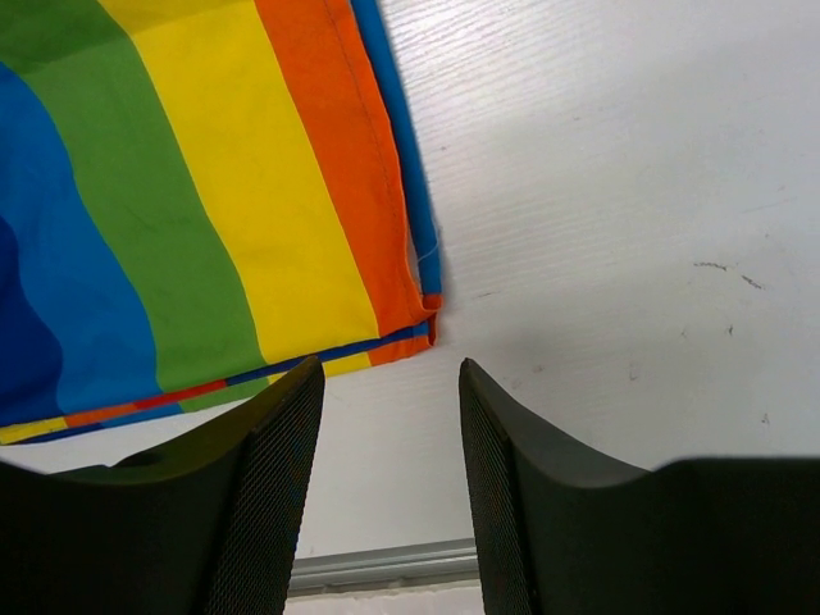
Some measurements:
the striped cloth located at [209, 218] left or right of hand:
Left.
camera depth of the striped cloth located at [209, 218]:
27.8 centimetres.
